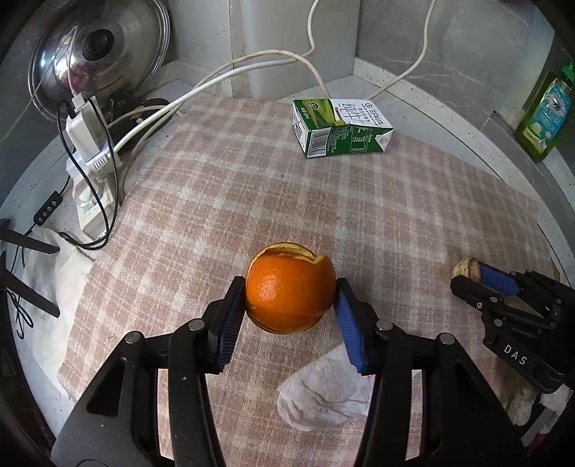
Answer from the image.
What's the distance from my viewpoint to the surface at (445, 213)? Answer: 21.4 cm.
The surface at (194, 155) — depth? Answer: 22.8 cm.
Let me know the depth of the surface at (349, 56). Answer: 34.8 cm.
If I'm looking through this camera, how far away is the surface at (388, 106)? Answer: 34.0 cm.
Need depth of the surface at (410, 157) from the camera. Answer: 25.4 cm.
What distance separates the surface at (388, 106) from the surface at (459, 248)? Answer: 29.0 cm.
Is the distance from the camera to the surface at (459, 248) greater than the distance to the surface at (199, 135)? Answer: No.
